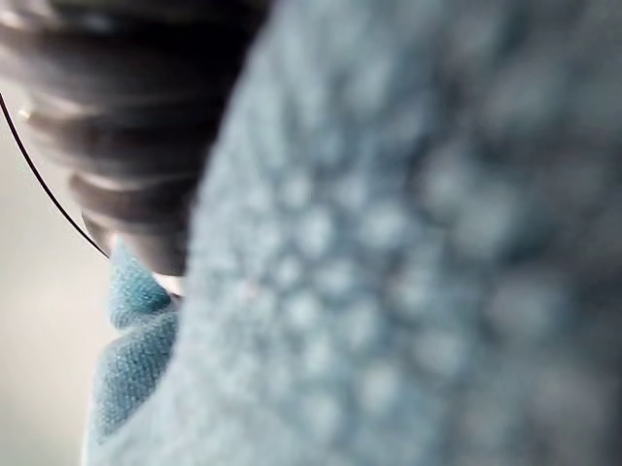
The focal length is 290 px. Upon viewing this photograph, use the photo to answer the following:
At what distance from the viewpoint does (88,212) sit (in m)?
0.070

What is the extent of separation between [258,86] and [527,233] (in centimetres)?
4.9

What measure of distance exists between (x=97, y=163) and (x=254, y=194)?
0.108 feet

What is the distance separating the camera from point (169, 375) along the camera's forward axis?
0.068 metres

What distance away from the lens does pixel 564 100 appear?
0.043 m

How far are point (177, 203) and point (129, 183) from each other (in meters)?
0.010

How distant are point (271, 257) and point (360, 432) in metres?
0.038

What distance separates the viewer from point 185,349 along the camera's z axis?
0.070 meters

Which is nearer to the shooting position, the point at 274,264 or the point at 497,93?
the point at 497,93

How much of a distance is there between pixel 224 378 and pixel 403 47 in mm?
73

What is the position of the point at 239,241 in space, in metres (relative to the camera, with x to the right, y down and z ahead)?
(-0.016, -0.001, 0.075)

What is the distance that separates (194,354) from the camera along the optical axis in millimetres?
70

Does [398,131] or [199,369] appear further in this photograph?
[199,369]

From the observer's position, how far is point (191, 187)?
0.068m

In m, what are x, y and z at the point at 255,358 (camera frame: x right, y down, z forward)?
(-0.010, 0.025, 0.064)

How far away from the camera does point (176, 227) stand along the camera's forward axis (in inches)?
2.84

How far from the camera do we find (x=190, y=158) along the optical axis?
0.062 metres

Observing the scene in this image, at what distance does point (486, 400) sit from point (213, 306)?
61 mm

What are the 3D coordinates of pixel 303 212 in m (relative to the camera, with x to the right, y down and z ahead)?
(0.000, -0.007, 0.064)

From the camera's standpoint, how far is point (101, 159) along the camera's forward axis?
61mm
